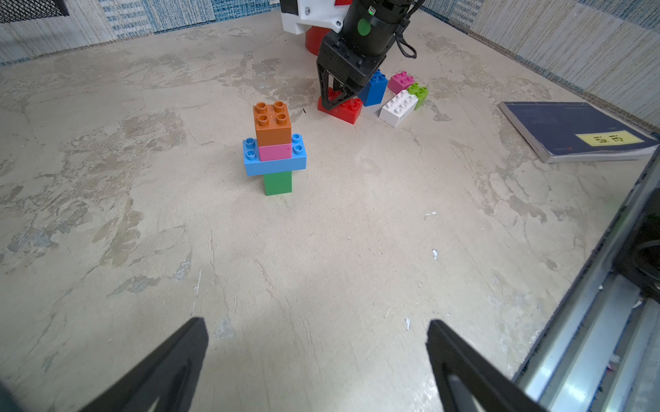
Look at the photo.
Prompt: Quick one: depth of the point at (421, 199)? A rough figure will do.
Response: Depth: 29 cm.

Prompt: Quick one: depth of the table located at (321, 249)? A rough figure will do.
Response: Depth: 24 cm.

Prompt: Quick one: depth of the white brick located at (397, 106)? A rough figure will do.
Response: Depth: 36 cm.

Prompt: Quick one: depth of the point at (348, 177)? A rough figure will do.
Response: Depth: 30 cm.

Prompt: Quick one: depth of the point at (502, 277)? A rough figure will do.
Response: Depth: 24 cm.

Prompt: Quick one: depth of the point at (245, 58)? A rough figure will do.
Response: Depth: 43 cm.

